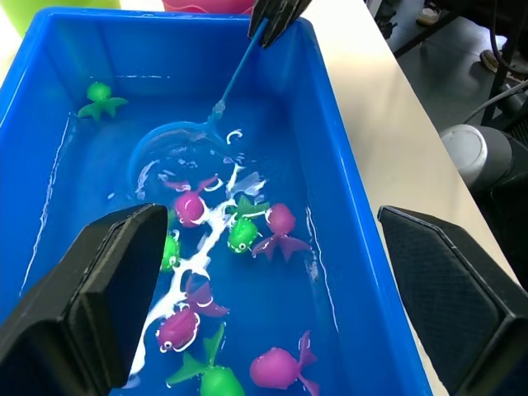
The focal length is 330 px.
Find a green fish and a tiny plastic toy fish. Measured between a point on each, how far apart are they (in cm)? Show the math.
Green fish: at (244, 231), depth ≈ 19.3 cm
Tiny plastic toy fish: at (100, 92), depth ≈ 23.4 cm
Difference in the image plane ≈ 14.4 cm
Depth difference = 23.4 − 19.3 = 4.1 cm
Straight-line distance = √(difference in the image plane² + depth difference²) = √(14.4² + 4.1²) = 15.0 cm
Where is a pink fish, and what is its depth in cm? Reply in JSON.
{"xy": [274, 370], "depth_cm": 15.2}
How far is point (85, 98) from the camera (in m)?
0.24
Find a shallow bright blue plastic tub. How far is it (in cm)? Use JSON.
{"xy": [41, 208], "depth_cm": 18.8}
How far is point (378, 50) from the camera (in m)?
0.38
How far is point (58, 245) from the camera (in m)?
0.19
